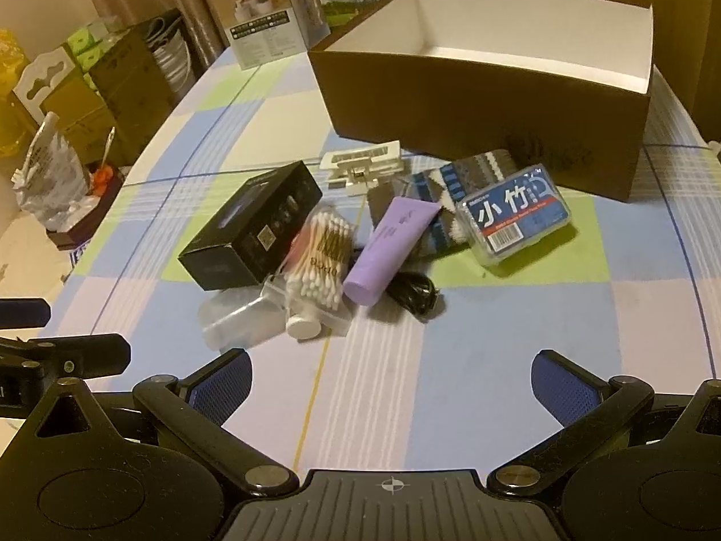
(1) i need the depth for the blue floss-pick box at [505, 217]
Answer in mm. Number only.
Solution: 322
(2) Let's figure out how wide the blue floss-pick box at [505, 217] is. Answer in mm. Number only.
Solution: 55
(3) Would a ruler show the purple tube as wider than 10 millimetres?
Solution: yes
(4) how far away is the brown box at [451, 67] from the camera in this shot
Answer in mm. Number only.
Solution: 346
